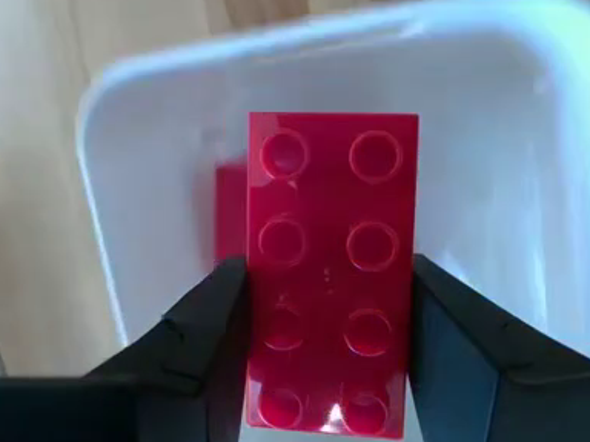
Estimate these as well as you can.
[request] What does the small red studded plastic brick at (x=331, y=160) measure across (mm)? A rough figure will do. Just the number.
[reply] 30
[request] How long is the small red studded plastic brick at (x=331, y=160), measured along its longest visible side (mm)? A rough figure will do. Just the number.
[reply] 60
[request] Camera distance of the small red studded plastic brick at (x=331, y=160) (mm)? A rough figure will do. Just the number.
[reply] 89
